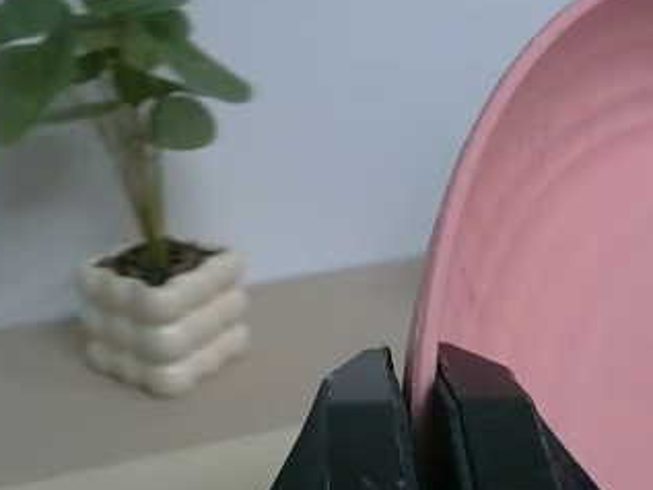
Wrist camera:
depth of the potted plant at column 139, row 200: 20.9 inches
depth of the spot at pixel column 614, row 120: 5.9 inches
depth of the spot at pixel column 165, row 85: 19.5 inches
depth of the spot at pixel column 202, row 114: 20.6 inches
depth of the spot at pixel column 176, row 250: 22.2 inches
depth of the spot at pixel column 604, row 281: 5.5 inches
